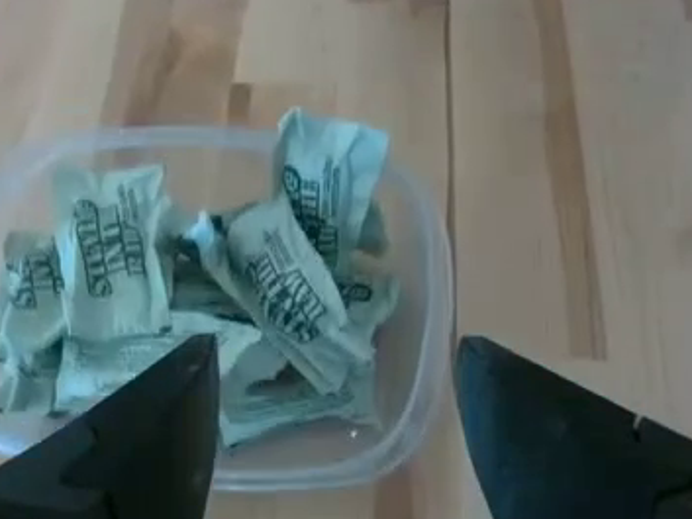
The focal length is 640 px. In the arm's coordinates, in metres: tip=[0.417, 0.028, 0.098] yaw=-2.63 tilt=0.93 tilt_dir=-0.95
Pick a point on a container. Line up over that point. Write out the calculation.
Container: at (330, 453)
Spot straight below the gripper: (361, 481)
Gap right in the picture ≈ -0.009 m
Gap up in the picture ≈ 0.008 m
Picture right, in the arm's axes = (cos(yaw), sin(yaw)) = (cos(-2.63), sin(-2.63)) = (-0.872, -0.490)
Picture up, in the arm's axes = (-sin(yaw), cos(yaw)) = (0.490, -0.872)
Move = gap right · picture right + gap up · picture up = -0.009 · (-0.872, -0.490) + 0.008 · (0.490, -0.872) = (0.012, -0.003) m
Goal = tip + move = (0.417, 0.028) + (0.012, -0.003) = (0.429, 0.025) m
Distance to move = √(0.012² + (-0.003)²) = 0.012 m
Lined up to begin with (within 0.02 m)? 0.012 < 0.02, so yes
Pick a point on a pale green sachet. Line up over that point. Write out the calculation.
Pale green sachet: at (112, 204)
Spot straight below the gripper: (361, 481)
Gap right in the picture ≈ -0.064 m
Gap up in the picture ≈ 0.066 m
Picture right, in the arm's axes = (cos(yaw), sin(yaw)) = (cos(-2.63), sin(-2.63)) = (-0.872, -0.490)
Picture up, in the arm's axes = (-sin(yaw), cos(yaw)) = (0.490, -0.872)
Move = gap right · picture right + gap up · picture up = -0.064 · (-0.872, -0.490) + 0.066 · (0.490, -0.872) = (0.088, -0.026) m
Goal = tip + move = (0.417, 0.028) + (0.088, -0.026) = (0.505, 0.002) m
Distance to move = √(0.088² + (-0.026)²) = 0.092 m
Lined up to begin with (within 0.02 m)? 0.092 ≥ 0.02, so no
